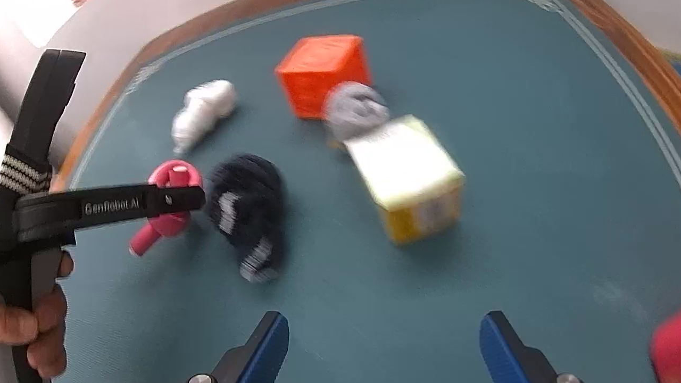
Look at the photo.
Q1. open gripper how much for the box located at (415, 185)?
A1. 0.047 m

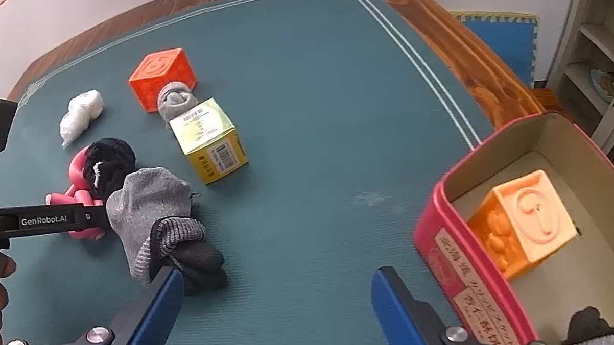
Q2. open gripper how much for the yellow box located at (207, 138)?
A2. 0.045 m

